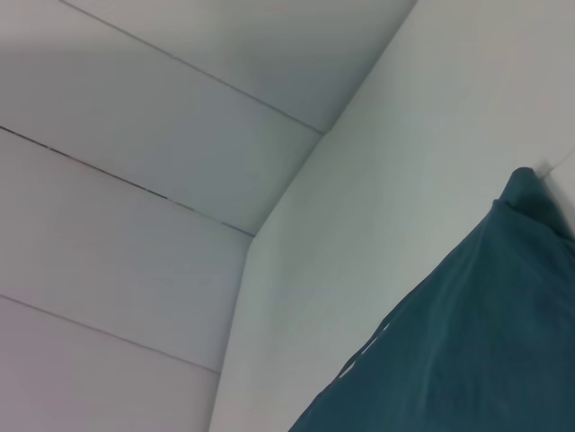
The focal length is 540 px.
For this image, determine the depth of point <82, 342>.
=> 1.031 m
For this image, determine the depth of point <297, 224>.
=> 1.038 m
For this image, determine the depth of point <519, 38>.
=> 0.550 m
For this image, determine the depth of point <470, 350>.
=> 0.414 m
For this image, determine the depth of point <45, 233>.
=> 1.111 m
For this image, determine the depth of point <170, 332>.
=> 1.122 m
